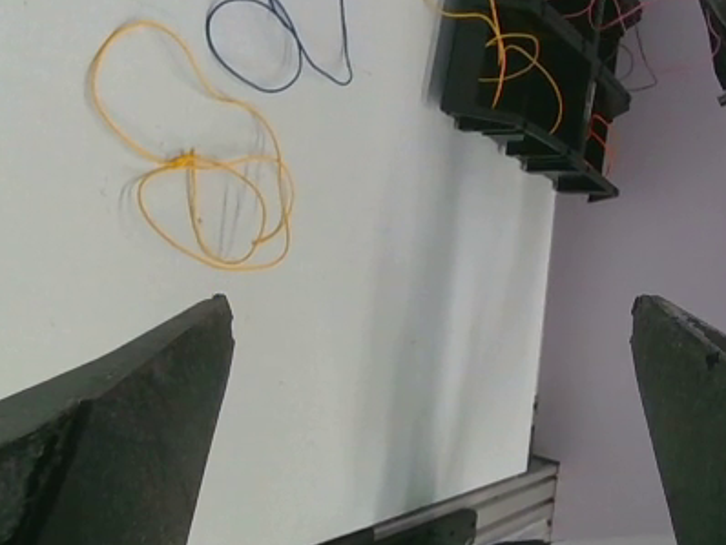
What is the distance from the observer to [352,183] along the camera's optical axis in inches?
23.32

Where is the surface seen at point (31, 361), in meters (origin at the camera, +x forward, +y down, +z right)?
(0.412, 0.048, -0.179)

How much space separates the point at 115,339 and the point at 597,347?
0.650 meters

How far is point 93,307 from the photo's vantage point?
434 mm

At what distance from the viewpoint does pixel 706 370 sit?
0.104 meters

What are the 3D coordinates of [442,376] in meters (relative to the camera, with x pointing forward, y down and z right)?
(0.723, 0.104, 0.081)

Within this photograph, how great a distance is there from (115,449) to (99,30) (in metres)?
0.374

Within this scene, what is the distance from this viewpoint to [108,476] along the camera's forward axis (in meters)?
0.099

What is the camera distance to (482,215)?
754 millimetres

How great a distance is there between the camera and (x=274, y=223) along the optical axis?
1.746 ft

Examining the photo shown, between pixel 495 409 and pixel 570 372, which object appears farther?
pixel 570 372

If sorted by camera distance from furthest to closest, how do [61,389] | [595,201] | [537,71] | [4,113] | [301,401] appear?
1. [595,201]
2. [537,71]
3. [301,401]
4. [4,113]
5. [61,389]

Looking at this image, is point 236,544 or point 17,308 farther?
point 236,544

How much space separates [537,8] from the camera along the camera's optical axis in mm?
644

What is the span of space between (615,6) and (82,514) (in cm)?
87.7

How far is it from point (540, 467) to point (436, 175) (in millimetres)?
451

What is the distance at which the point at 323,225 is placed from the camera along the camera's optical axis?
571 mm
